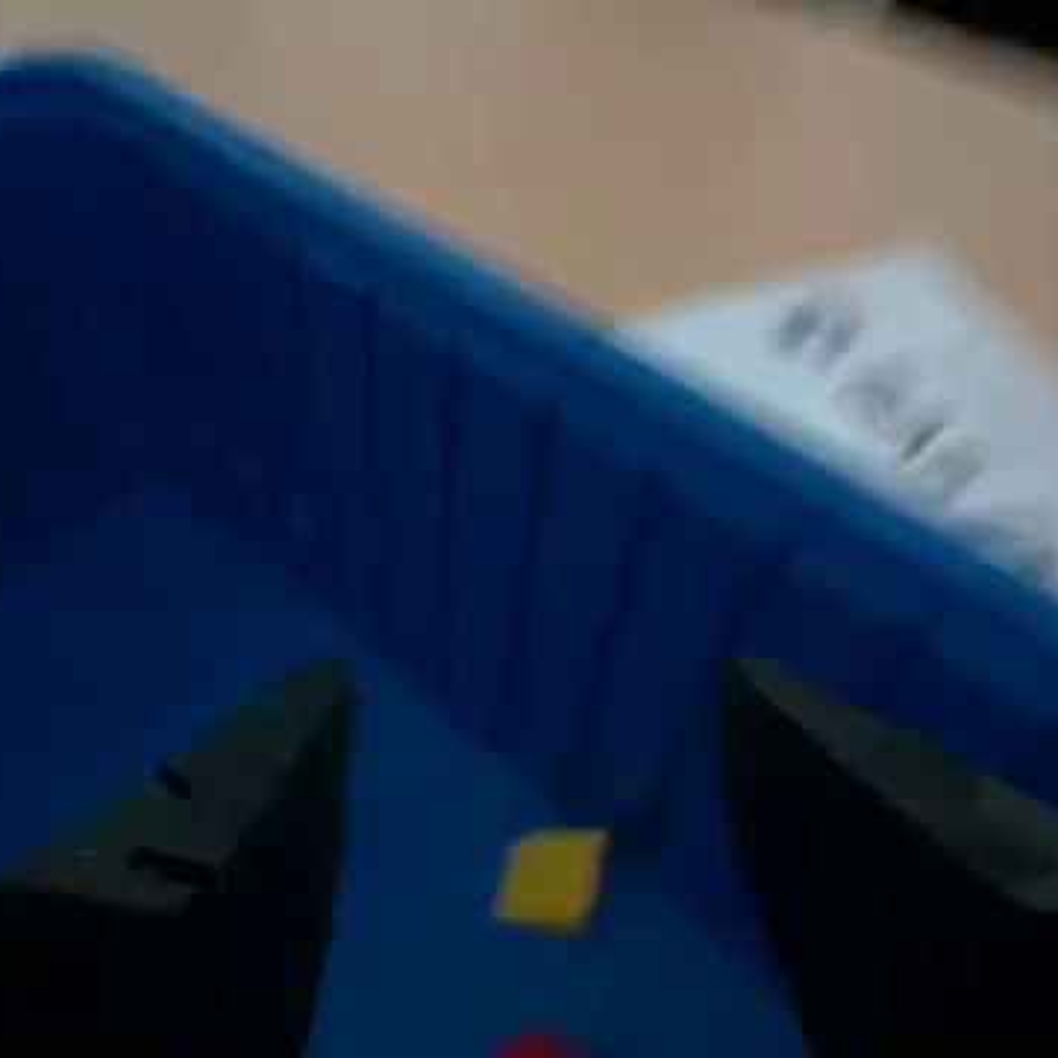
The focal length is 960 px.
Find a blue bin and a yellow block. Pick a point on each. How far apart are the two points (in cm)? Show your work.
Blue bin: at (19, 427), depth ≈ 40.2 cm
Yellow block: at (553, 865), depth ≈ 34.8 cm
Difference across the image ≈ 27.4 cm
Depth difference = 40.2 - 34.8 = 5.4 cm
Straight-line distance = √(difference across the image² + depth difference²) = √(27.4² + 5.4²) = 27.9 cm
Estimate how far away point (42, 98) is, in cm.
32.9
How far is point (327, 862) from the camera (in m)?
0.093
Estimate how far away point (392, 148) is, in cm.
70.4
